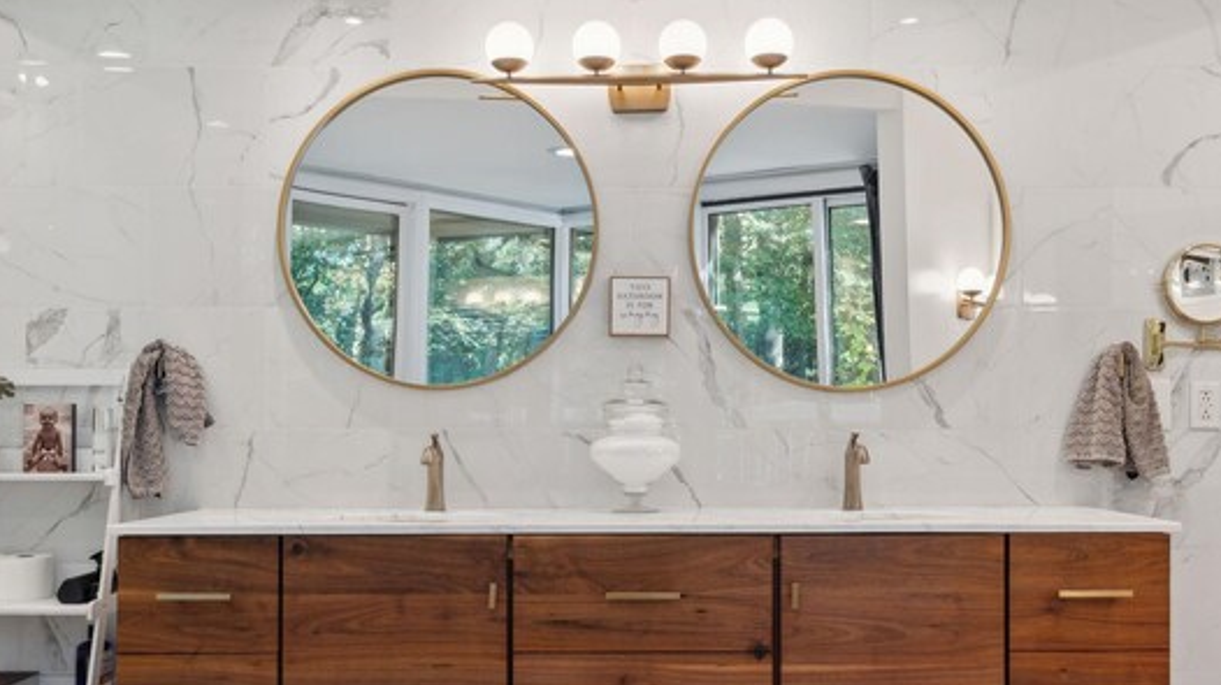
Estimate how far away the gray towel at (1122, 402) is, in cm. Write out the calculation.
Edges: (1129, 341), (1129, 478)
True size: about 35.8 cm
Apparent size = 478 - 341 = 137 px
Focal length: about 1020 px
Distance from the camera = focal length * true size / apparent size = 1020 * 35.8 / 137 = 266.5 cm
